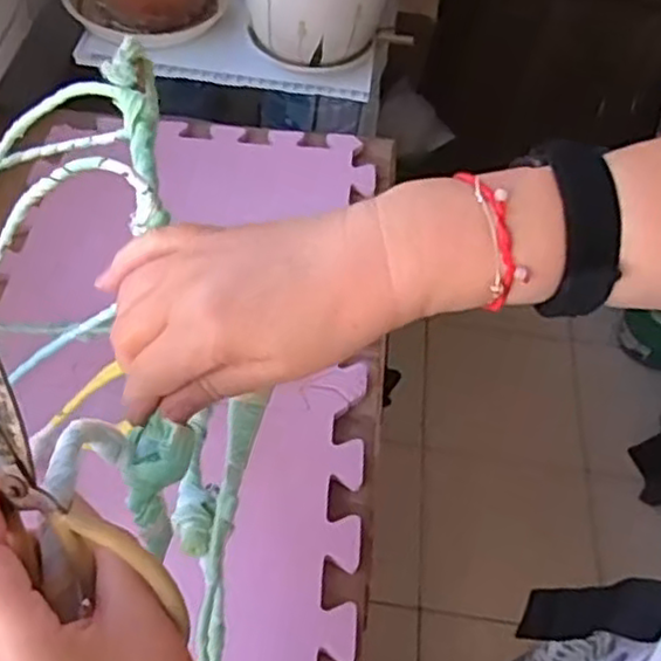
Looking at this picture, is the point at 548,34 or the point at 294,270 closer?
the point at 294,270

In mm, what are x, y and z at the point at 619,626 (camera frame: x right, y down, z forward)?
(135, 139, 385)

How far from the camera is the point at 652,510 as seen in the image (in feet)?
5.022

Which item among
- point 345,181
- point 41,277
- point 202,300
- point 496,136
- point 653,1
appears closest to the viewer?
point 202,300

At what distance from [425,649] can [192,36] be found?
0.969 meters

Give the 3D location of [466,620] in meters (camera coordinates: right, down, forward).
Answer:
(0.215, 0.466, 1.299)

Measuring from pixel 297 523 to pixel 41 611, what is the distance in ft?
0.869

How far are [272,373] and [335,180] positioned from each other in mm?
433

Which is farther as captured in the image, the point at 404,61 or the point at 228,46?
the point at 404,61

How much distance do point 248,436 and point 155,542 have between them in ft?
0.282

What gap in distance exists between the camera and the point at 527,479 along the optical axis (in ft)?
5.091

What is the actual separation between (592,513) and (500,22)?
958mm

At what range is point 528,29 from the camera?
157.4 cm

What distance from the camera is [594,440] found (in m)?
1.563

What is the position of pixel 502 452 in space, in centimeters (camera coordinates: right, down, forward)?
(32.9, 23.4, 155.9)

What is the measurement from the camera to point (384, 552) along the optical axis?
4.380ft

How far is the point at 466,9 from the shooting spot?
1.516 meters

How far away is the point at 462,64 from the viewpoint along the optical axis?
161.3 centimetres

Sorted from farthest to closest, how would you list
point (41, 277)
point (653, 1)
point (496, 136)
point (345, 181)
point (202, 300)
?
point (496, 136) > point (653, 1) > point (345, 181) > point (41, 277) > point (202, 300)

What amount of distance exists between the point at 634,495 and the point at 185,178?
1160 millimetres

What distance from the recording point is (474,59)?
1.607 metres

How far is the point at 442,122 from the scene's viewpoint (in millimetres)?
1676

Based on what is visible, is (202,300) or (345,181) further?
(345,181)
